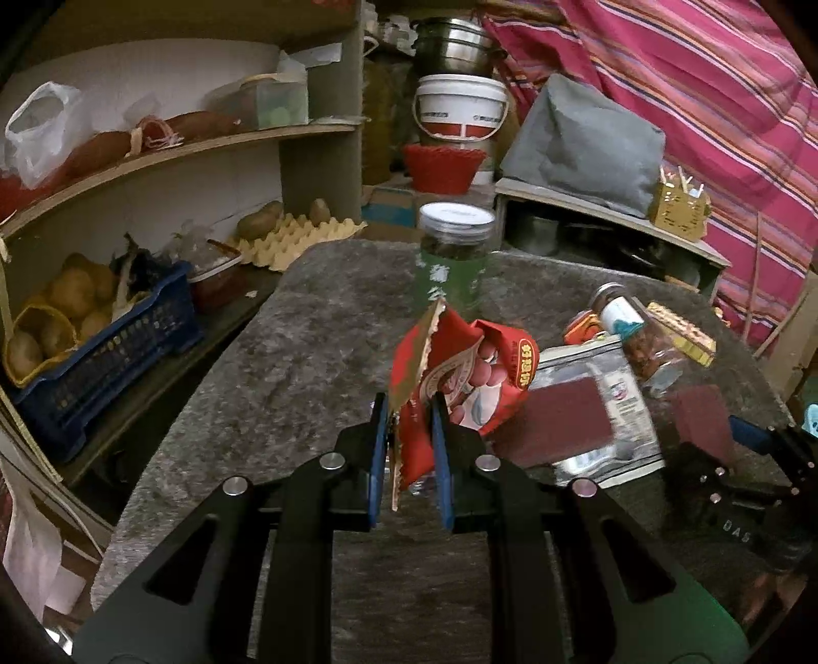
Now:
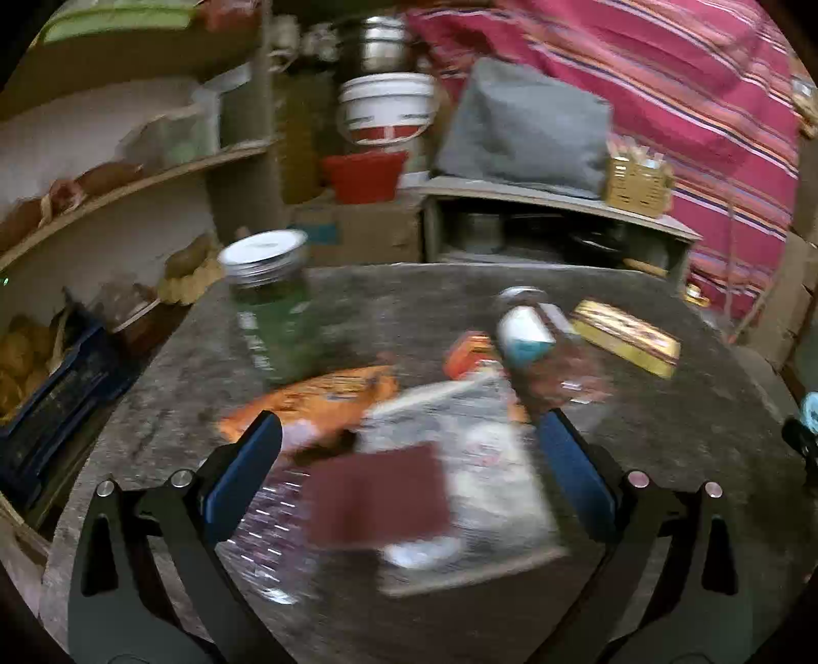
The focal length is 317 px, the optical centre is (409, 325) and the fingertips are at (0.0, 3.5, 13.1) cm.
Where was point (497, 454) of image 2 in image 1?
[626, 392]
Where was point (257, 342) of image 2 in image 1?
[442, 295]
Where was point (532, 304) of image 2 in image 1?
[623, 296]
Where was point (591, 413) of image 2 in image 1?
[670, 375]
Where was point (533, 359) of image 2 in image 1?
[632, 335]
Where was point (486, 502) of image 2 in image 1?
[626, 423]
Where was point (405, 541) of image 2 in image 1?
[581, 451]
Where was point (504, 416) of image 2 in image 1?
[625, 368]
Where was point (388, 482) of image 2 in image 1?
[570, 405]
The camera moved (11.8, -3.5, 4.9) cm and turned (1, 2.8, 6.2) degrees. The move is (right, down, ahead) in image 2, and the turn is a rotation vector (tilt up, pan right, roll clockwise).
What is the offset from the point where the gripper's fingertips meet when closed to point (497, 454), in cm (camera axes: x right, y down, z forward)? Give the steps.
In image 1: (626, 392)
Lens distortion: too large to triangulate
Estimated depth ≈ 16.6 cm
Right of the camera ≈ 5.1 cm
Down from the camera ≈ 7.4 cm
From the fingertips = (right, down, depth) - fingertips = (5.1, 7.4, 16.6) - (0.0, 3.5, 13.1) = (5.1, 3.9, 3.5) cm
Between the fingers? no
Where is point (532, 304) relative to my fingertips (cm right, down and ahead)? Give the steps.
In image 1: (623, 296)
Lens distortion: too large to triangulate
Estimated depth ≈ 26.1 cm
Right of the camera ≈ 10.7 cm
Down from the camera ≈ -1.8 cm
From the fingertips = (right, down, depth) - fingertips = (10.7, -1.8, 26.1) - (0.0, 3.5, 13.1) = (10.7, -5.3, 13.0) cm
Between the fingers? no
